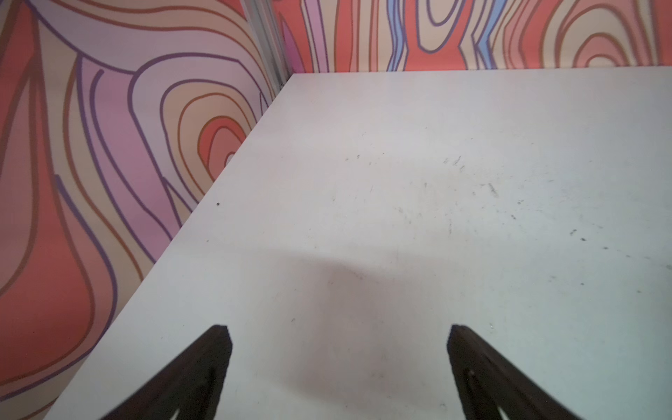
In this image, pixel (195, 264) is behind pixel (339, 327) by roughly 5 cm.
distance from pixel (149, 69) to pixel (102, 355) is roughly 26 cm
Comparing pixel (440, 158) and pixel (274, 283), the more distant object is pixel (440, 158).
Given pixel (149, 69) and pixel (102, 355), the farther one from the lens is pixel (149, 69).
